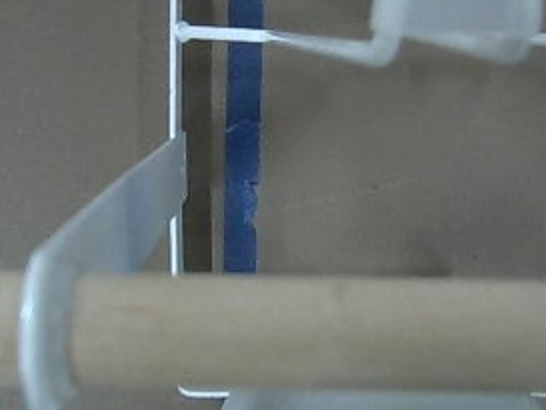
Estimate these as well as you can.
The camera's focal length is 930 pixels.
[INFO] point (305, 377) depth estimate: 10.4 cm
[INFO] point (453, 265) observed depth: 27.8 cm
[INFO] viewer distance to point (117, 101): 27.3 cm
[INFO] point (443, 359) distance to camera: 10.3 cm
